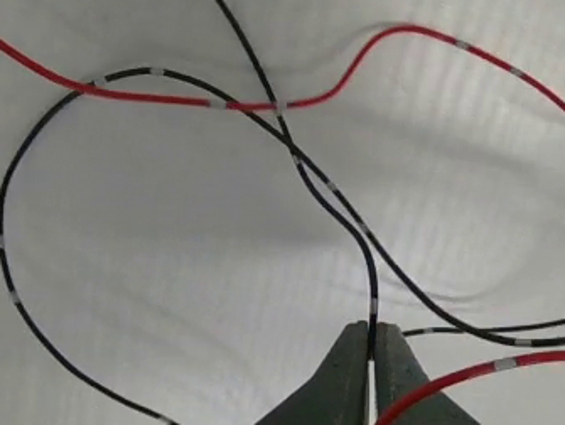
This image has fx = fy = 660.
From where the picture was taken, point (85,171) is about 16.7 cm away.
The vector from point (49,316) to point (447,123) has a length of 11.4 cm.
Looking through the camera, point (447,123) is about 16.2 cm away.
